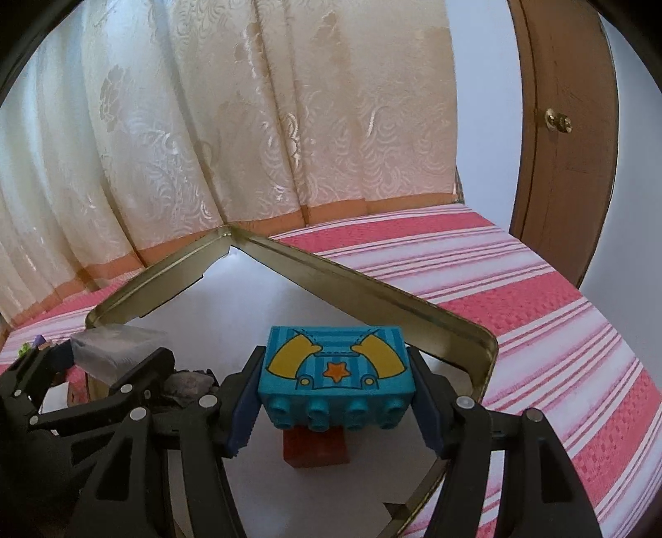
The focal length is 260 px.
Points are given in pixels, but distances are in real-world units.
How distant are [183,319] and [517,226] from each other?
0.73 meters

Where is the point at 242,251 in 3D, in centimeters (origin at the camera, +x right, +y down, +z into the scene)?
(-10.6, -3.9, 28.2)

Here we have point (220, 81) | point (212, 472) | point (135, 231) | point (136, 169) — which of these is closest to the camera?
point (212, 472)

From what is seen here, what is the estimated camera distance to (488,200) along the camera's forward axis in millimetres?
473

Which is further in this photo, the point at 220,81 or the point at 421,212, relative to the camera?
the point at 421,212

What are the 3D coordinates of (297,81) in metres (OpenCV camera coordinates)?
(-0.040, -0.225, 0.213)

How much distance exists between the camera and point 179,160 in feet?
0.79

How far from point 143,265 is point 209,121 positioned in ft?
0.79

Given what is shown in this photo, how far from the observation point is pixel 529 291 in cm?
20.8

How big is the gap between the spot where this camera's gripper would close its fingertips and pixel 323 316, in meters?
0.08

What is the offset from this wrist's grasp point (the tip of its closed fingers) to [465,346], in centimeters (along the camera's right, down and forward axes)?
(7.7, 0.0, 0.4)

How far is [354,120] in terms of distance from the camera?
0.875 ft

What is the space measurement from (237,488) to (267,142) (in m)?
0.33

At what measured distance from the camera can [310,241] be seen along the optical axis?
0.32 metres

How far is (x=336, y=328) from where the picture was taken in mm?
115

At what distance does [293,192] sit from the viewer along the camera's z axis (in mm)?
317

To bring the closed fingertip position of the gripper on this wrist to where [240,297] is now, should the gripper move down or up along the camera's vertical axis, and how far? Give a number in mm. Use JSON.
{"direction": "up", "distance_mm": 24}

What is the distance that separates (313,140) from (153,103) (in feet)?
0.68

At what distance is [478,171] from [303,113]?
0.38 m

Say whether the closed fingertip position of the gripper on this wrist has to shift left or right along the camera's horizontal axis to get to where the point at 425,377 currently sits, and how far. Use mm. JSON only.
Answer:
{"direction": "right", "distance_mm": 34}

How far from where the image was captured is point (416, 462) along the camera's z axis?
10.8 cm

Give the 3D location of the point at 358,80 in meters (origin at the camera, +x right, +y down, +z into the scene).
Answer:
(0.029, -0.244, 0.231)

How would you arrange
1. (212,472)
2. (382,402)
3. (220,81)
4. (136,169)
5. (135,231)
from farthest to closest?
1. (135,231)
2. (136,169)
3. (220,81)
4. (382,402)
5. (212,472)

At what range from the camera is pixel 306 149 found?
0.28 meters

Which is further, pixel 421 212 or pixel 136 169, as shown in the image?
pixel 421 212

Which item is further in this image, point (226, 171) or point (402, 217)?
point (402, 217)

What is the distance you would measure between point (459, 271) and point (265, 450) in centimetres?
24.1
